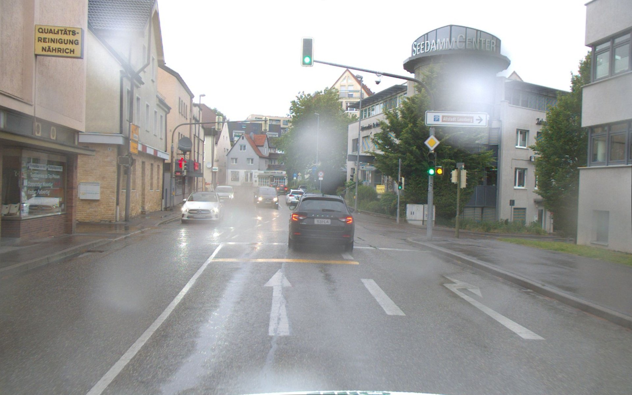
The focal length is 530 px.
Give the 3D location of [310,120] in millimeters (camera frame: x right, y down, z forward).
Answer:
(-1392, -9149, 69231)

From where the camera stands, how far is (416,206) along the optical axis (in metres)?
38.5

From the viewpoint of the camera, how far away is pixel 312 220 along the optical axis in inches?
523

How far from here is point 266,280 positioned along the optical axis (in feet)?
30.2

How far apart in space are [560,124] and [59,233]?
21466 millimetres

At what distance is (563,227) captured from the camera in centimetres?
2584

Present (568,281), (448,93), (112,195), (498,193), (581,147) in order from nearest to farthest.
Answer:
(568,281) → (112,195) → (581,147) → (448,93) → (498,193)

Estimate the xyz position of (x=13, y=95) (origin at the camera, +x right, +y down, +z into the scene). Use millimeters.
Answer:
(-7256, -2206, 12529)

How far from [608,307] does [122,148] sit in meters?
20.9

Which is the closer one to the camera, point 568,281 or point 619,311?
point 619,311

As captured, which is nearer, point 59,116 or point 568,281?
point 568,281

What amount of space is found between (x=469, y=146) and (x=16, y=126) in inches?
1266

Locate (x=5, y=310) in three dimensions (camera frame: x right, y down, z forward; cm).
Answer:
(-404, 142, 680)

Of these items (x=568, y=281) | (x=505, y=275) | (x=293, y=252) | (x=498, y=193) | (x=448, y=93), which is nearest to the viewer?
(x=568, y=281)

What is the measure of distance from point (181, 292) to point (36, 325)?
2231 mm

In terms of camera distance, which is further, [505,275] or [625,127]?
[625,127]

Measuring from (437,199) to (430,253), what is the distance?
942 inches

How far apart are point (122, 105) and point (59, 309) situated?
17325mm

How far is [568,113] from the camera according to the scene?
2481 cm

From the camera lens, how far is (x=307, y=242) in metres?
13.5

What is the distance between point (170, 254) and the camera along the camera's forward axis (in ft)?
42.4

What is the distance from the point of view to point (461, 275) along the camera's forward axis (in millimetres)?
10988

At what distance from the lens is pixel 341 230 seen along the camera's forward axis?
526 inches
